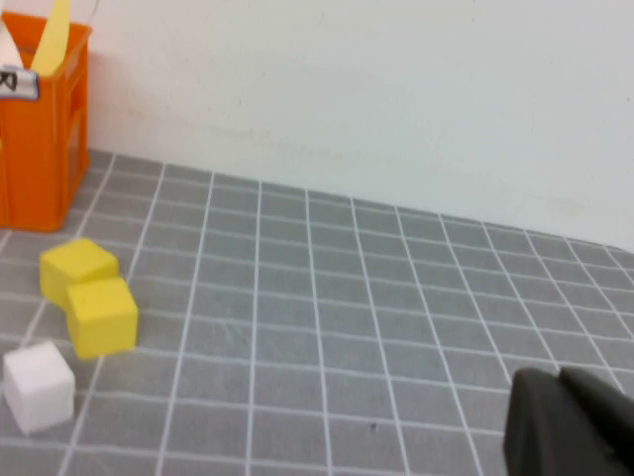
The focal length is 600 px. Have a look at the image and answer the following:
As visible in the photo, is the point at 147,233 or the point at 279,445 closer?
the point at 279,445

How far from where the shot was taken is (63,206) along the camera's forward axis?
0.477 m

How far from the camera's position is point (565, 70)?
56.6 centimetres

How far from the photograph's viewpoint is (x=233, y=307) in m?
0.450

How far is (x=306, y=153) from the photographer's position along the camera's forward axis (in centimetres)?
60.8

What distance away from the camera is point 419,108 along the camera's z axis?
1.916ft

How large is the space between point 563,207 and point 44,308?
0.512 m

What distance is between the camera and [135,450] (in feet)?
1.093

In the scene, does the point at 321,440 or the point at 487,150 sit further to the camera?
the point at 487,150

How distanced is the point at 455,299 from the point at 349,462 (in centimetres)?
20.9

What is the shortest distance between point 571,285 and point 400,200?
0.186 meters

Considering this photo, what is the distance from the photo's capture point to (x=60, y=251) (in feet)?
1.327

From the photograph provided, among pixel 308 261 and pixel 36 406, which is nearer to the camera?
pixel 36 406

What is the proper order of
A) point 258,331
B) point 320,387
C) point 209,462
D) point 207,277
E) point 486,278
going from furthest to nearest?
point 486,278, point 207,277, point 258,331, point 320,387, point 209,462

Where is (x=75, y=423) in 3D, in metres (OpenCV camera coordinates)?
(-0.134, 0.096, 0.339)

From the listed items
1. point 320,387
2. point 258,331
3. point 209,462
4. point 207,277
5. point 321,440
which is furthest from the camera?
point 207,277

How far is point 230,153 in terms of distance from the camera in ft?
1.993

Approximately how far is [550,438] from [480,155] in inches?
21.71

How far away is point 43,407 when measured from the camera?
1.044 feet

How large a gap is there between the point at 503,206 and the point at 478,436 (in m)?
0.313

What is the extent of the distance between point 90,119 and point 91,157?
0.119 feet

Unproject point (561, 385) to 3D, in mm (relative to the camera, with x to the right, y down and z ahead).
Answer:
(43, 24, 106)

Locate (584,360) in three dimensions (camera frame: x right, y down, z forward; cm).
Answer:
(21.8, 8.8, 49.0)
